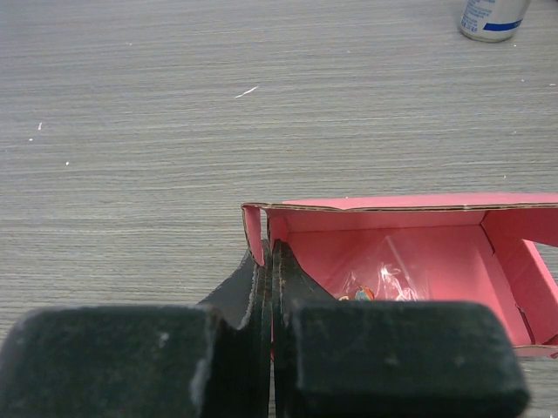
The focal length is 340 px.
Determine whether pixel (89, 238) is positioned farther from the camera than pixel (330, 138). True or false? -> false
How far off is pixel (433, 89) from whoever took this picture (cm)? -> 29
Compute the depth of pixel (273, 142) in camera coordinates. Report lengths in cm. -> 26
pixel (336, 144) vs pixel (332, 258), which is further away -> pixel (336, 144)
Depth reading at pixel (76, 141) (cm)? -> 28
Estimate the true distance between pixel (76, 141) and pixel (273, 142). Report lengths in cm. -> 17
